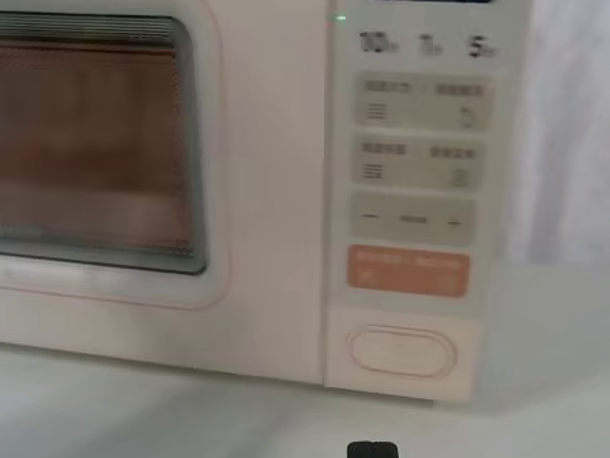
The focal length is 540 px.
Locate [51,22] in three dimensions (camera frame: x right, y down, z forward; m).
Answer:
(-0.115, -0.093, 0.259)

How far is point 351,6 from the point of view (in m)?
0.223

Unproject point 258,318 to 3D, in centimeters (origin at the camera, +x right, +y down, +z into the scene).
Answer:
(-2.5, 4.8, 28.5)

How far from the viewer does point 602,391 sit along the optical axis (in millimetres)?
306

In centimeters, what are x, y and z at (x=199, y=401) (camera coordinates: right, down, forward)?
(-5.9, 9.7, 29.9)

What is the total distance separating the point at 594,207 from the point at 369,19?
418 mm

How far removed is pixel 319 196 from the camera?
0.254m

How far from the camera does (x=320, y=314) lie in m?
0.275

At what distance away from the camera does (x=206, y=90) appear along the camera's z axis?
9.92 inches

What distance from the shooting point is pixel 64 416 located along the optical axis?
288mm

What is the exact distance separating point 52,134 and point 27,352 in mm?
147

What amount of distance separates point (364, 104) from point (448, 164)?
0.045 m

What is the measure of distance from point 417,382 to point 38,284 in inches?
8.60

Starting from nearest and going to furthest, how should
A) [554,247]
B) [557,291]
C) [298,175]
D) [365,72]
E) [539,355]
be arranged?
1. [365,72]
2. [298,175]
3. [539,355]
4. [557,291]
5. [554,247]

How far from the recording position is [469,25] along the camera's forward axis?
0.215 meters

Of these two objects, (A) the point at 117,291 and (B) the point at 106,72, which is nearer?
(B) the point at 106,72

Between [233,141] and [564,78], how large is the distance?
0.388 metres

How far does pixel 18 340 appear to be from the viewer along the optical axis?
331 mm

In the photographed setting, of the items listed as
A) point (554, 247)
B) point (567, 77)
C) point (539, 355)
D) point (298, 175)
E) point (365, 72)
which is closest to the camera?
point (365, 72)

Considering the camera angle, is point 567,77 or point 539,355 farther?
point 567,77

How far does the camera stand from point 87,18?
0.835 ft

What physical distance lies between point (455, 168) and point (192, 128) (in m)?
0.123

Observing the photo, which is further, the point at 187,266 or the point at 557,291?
the point at 557,291
